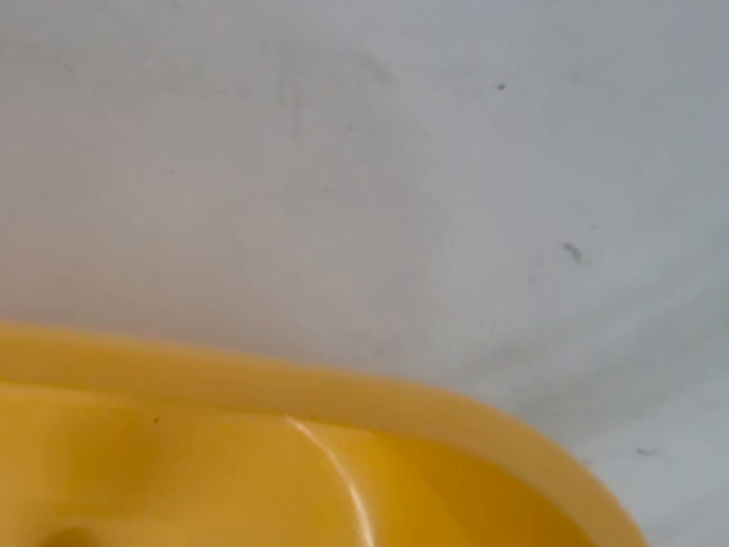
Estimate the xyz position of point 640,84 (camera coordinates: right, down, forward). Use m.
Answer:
(0.049, -0.033, 0.172)

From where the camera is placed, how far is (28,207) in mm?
128

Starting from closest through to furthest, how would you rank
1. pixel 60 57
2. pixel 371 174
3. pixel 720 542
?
1. pixel 60 57
2. pixel 371 174
3. pixel 720 542

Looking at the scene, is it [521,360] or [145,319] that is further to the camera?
[521,360]

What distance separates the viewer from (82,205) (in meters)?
0.132

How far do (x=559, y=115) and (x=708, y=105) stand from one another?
0.101 feet

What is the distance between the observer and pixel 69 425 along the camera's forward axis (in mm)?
132

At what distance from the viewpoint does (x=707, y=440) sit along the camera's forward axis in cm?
19.0

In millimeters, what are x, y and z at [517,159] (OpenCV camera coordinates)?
(27, -20, 165)

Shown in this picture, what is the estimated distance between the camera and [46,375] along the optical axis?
0.232ft

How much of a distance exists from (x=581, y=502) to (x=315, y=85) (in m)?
0.084

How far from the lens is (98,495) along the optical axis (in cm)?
13.6

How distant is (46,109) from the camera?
128 millimetres

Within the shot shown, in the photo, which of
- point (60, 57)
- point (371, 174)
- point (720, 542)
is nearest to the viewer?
point (60, 57)

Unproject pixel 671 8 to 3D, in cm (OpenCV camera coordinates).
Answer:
(5.4, -4.6, 17.3)

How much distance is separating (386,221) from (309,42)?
35 millimetres

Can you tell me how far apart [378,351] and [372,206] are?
0.027 m

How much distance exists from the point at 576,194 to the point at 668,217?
0.021 m

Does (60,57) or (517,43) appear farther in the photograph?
(517,43)

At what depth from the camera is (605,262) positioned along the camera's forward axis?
0.175 m

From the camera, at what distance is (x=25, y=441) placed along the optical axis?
129 mm

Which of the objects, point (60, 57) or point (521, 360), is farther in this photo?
point (521, 360)

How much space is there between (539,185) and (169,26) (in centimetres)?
7.9
